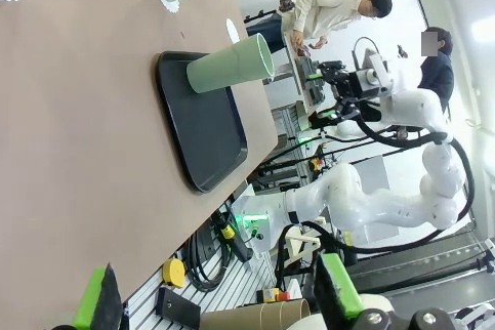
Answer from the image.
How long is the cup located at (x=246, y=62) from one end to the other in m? ~0.171 m
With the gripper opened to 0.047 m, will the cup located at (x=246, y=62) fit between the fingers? No
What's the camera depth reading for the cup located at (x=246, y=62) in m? ~0.651 m
